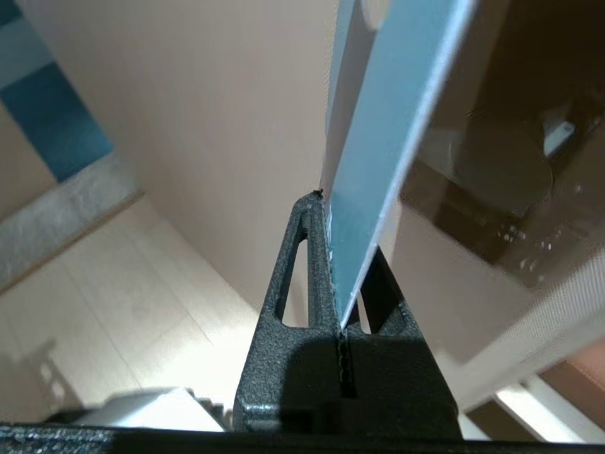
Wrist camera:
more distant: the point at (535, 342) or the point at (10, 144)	The point at (10, 144)
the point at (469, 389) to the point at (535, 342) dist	119mm
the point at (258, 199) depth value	408mm
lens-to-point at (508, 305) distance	210mm
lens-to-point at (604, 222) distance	131mm
